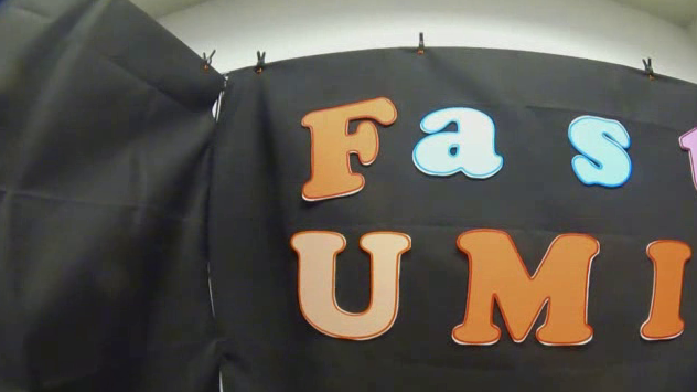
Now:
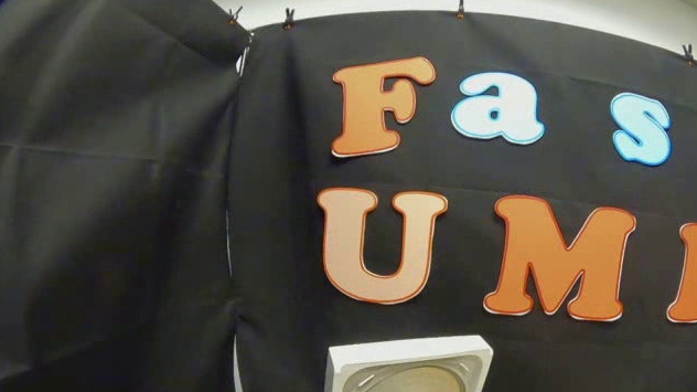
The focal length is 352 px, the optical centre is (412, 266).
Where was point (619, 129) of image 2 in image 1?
[577, 154]
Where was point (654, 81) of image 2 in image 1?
[613, 100]
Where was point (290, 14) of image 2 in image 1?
[261, 58]
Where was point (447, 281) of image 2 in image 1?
[415, 316]
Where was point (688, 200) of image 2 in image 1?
[653, 218]
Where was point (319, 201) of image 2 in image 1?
[292, 244]
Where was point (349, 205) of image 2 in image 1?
[320, 248]
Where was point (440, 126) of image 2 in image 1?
[402, 166]
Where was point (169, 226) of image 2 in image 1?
[153, 269]
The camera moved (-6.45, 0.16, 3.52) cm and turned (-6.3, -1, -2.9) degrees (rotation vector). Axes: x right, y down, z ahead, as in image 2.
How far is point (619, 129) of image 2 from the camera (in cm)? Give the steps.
Same point in image 1: (577, 154)
Lens distortion: too large to triangulate
Depth by eye ≈ 74.1 cm
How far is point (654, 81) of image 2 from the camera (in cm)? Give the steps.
Same point in image 1: (613, 100)
Lens distortion: too large to triangulate
Depth by eye ≈ 70.9 cm
